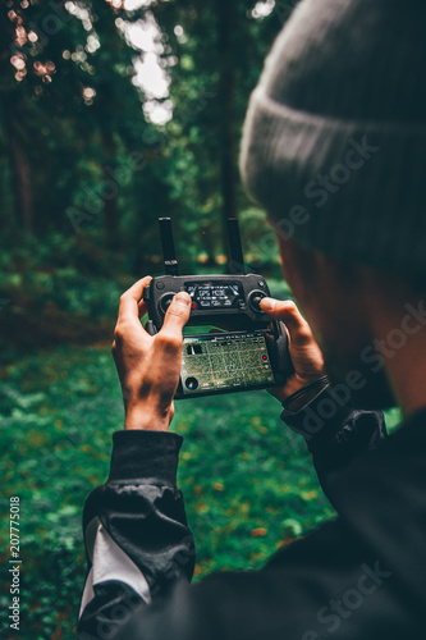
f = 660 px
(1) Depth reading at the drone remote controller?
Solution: 76.8 cm
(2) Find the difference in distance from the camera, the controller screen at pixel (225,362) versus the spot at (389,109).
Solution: 30.4 cm
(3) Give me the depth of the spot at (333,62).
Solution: 46.7 cm
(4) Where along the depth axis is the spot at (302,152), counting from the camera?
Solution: 48.5 cm
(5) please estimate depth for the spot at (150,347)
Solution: 65.3 cm
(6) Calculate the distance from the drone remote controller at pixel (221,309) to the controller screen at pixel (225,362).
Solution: 6.3 cm
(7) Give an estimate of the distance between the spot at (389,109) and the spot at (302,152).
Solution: 6.7 cm
